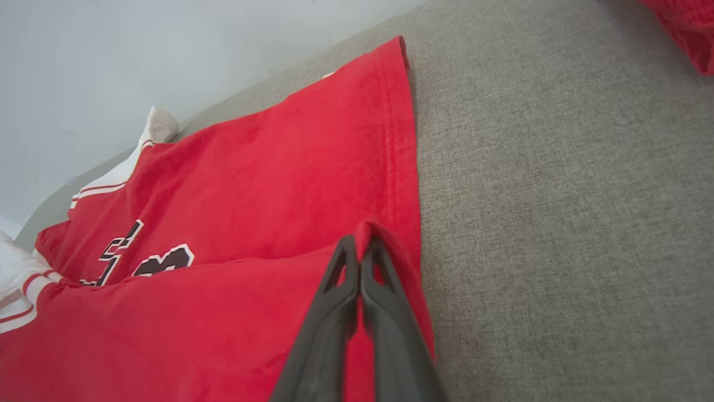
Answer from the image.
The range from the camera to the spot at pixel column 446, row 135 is 17.1 centimeters.
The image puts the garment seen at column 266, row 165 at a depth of 22.0 centimeters.
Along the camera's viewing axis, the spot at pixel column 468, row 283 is 12.7 centimeters out.
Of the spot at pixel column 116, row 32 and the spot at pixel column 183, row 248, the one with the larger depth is the spot at pixel column 116, row 32.
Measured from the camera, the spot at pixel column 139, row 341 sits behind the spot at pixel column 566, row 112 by 3.3 centimeters.
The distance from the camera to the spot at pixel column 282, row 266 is 15.0 centimeters.
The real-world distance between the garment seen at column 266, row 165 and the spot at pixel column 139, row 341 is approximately 13.0 centimeters.
